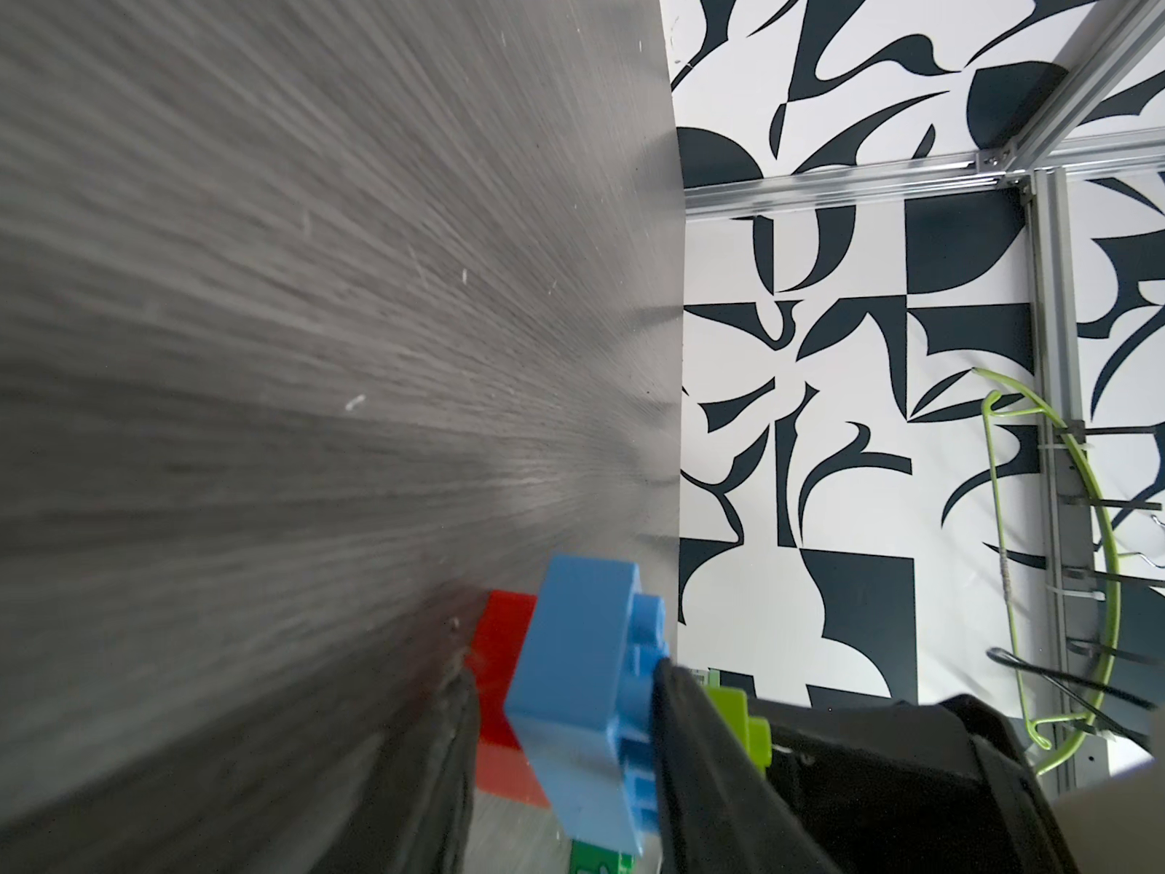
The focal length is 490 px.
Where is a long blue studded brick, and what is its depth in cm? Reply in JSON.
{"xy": [578, 702], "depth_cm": 8.0}
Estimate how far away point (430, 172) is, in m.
0.091
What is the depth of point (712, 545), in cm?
69.6
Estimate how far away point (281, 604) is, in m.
0.063
